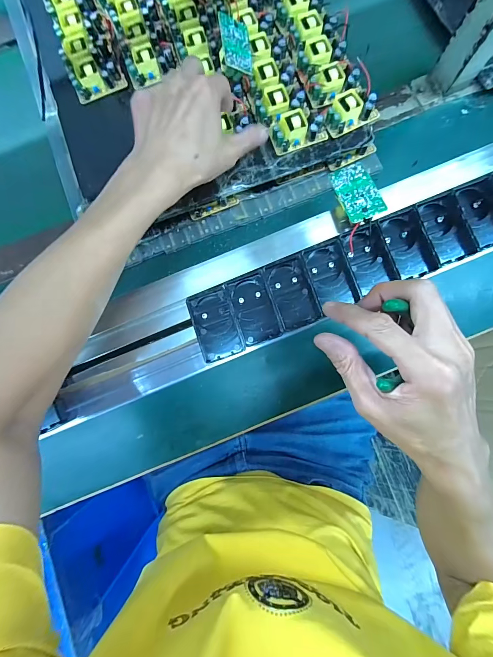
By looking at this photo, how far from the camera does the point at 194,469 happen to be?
20.33 inches

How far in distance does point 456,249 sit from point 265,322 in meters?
0.213

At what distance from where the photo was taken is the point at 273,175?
0.347m

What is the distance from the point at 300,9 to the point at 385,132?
17.8 centimetres

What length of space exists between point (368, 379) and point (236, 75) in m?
0.361

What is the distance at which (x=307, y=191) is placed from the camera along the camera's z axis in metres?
0.377

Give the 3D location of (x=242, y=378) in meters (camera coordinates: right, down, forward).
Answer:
(-0.004, 0.061, 0.385)

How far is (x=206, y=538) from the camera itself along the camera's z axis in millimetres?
365

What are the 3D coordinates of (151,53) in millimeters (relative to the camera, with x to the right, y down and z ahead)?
(-114, -332, 349)

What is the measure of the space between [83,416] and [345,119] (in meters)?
0.442

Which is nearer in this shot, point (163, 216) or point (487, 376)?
point (163, 216)

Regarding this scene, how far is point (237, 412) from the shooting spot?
38.2 centimetres

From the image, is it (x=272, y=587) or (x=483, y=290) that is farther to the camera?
(x=483, y=290)

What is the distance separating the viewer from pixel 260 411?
385mm

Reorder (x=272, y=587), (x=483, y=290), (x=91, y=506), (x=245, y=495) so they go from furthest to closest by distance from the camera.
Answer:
(x=91, y=506) > (x=245, y=495) > (x=483, y=290) > (x=272, y=587)

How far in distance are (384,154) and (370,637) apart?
506 mm

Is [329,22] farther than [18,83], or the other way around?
[18,83]

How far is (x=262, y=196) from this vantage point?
0.381 metres

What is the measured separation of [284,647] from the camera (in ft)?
0.707

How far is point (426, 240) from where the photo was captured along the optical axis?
303 mm

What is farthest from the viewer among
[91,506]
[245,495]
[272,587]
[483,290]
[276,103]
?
[91,506]

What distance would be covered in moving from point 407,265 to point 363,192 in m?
0.089

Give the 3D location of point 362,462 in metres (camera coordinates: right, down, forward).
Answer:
(0.201, 0.229, 0.530)
